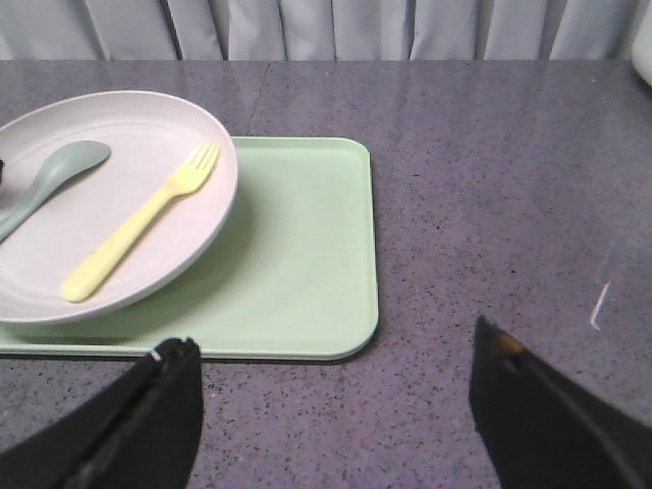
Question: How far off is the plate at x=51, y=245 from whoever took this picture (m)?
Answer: ~0.401 metres

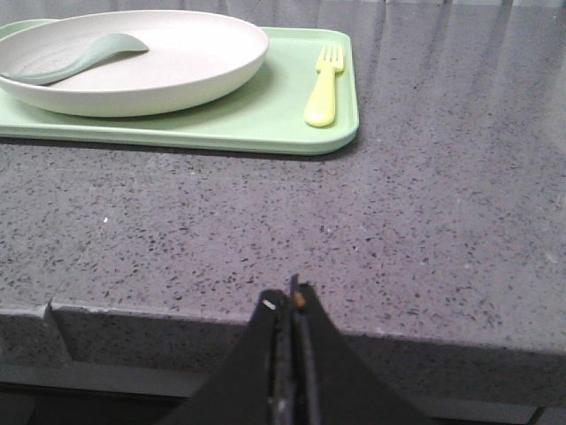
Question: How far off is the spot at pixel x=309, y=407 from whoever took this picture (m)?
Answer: ~0.065 metres

